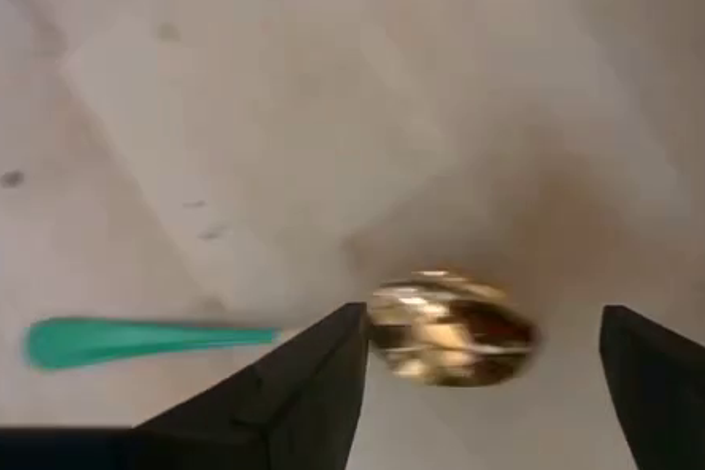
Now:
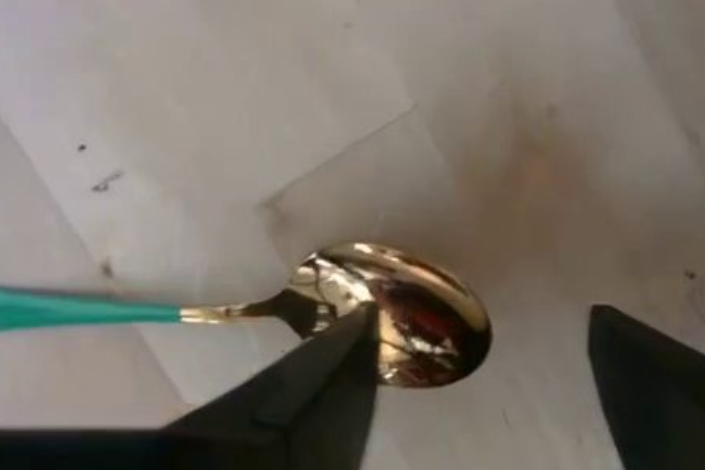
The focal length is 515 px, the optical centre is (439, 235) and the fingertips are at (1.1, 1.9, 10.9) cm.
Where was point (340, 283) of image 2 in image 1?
[412, 305]
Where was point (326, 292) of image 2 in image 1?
[399, 314]
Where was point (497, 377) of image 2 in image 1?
[547, 374]
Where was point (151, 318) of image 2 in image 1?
[249, 341]
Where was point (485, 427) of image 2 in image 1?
[536, 420]
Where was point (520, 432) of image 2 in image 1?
[567, 422]
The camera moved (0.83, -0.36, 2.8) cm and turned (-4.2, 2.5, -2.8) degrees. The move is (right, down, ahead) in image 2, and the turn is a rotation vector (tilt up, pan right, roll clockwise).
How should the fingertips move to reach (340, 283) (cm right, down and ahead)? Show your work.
Match in image 1: (412, 305)
Lens distortion: small
With the camera's turn undone = (412, 305) rotated by (4.2, -2.5, 2.8) degrees = (387, 265)
Disparity in x = 387 − 340 = 47 px
Pixels from centre = 387 − 439 = -52 px
Depth = (focal length × move right − pixels from centre × move ahead) ÷ disparity = (515 × 0.83 − (-52) × 2.8) ÷ 47 = (427.45 − (-145.6)) ÷ 47 = 573.05 ÷ 47 = 12.2 cm
Right of the camera = (x − centre x) × depth ÷ focal length = (340 − 439) × 12.2 ÷ 515 = -2.3 cm
Down from the camera = (y − centre y) × depth ÷ focal length = (283 − 235) × 12.2 ÷ 515 = 1.1 cm
Offset = (right, down, depth) − fingertips = (-2.3, 1.1, 12.2) − (1.1, 1.9, 10.9) = (-3.4, -0.8, 1.3) cm
Between the fingers? maybe
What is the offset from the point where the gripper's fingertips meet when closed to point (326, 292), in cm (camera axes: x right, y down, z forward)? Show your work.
Match in image 1: (399, 314)
Lens distortion: small
With the camera's turn undone = (399, 314) rotated by (4.2, -2.5, 2.8) degrees = (374, 273)
Disparity in x = 374 − 326 = 48 px
Pixels from centre = 374 − 439 = -65 px
Depth = (focal length × move right − pixels from centre × move ahead) ÷ disparity = (515 × 0.83 − (-65) × 2.8) ÷ 48 = (427.45 − (-182)) ÷ 48 = 609.45 ÷ 48 = 12.7 cm
Right of the camera = (x − centre x) × depth ÷ focal length = (326 − 439) × 12.7 ÷ 515 = -2.8 cm
Down from the camera = (y − centre y) × depth ÷ focal length = (292 − 235) × 12.7 ÷ 515 = 1.4 cm
Offset = (right, down, depth) − fingertips = (-2.8, 1.4, 12.7) − (1.1, 1.9, 10.9) = (-3.9, -0.5, 1.8) cm
Between the fingers? no
